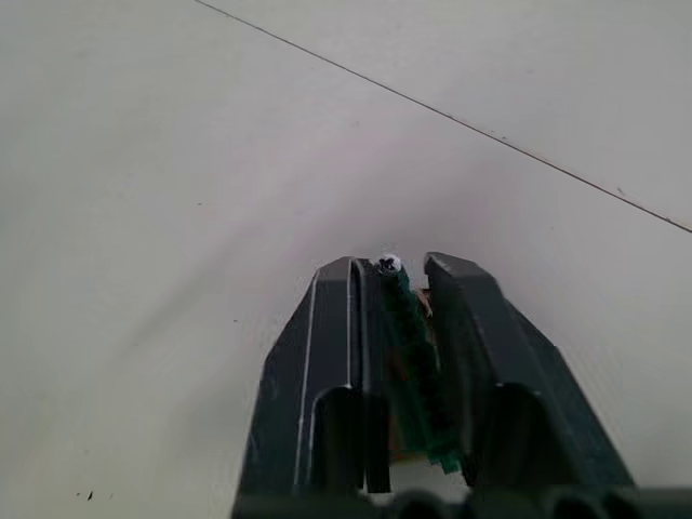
Q: Report the depth value at the surface at [330, 83]. Use cm.
A: 15.7
Q: Depth of the surface at [572, 408] from the viewer (cm)?
A: 6.0
Q: Which object has the greater depth, the small green strip @ [406, 325] or the surface at [316, 176]?
A: surface at [316, 176]
